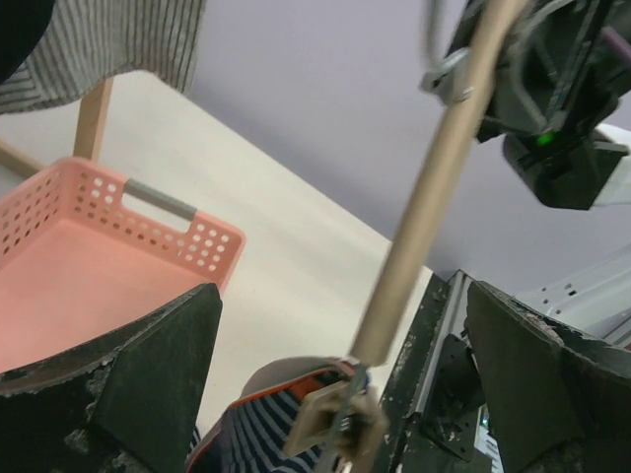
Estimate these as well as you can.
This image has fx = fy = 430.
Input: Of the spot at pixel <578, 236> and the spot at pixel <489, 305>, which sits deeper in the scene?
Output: spot at pixel <578, 236>
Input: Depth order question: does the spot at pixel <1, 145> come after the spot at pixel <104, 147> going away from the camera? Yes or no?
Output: no
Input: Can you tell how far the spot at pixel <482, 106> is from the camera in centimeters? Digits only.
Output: 14.4
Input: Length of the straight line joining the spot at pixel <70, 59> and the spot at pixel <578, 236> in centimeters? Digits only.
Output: 76.3
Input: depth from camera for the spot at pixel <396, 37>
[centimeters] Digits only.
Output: 71.7
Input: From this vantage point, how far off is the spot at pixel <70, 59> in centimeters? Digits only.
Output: 31.7
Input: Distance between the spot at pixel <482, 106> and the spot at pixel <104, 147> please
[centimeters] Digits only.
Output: 62.3
